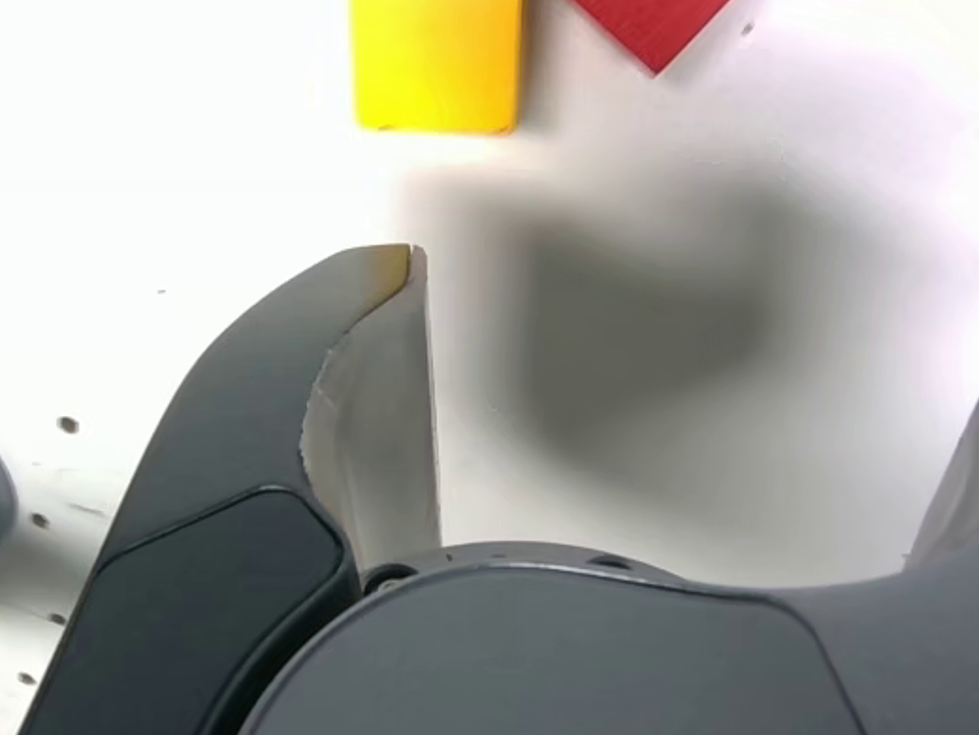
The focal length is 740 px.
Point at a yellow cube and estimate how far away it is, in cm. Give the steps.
Pixel: (433, 14)
Edge pixels: (354, 42), (520, 42)
Size in pixels = 520 − 354 = 166 px
Real size ≈ 3.9 cm
Distance = focal length × real size ÷ size in pixels = 740 × 3.9 ÷ 166 = 17.4 cm
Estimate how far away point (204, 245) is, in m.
0.257
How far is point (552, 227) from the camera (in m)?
0.230
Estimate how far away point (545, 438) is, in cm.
26.8
